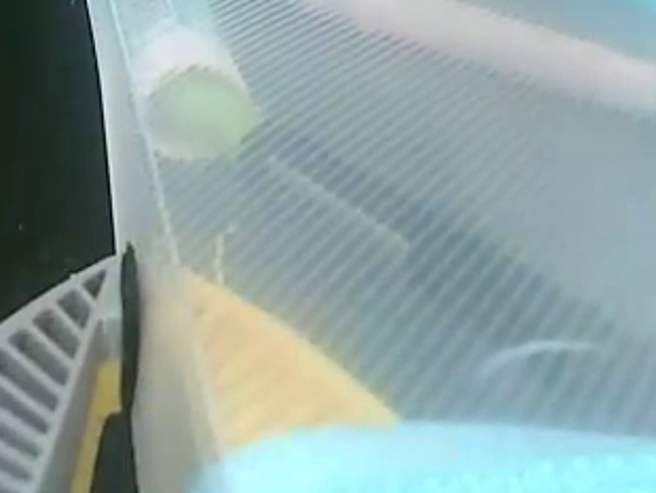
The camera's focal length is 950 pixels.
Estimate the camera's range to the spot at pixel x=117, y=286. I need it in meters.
approx. 0.141 meters
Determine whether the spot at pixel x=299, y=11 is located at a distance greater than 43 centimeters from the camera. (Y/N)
N
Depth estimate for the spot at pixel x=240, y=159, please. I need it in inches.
approx. 7.9 inches
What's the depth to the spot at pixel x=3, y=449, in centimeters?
approx. 10.4 centimeters
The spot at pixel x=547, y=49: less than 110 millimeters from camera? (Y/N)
N
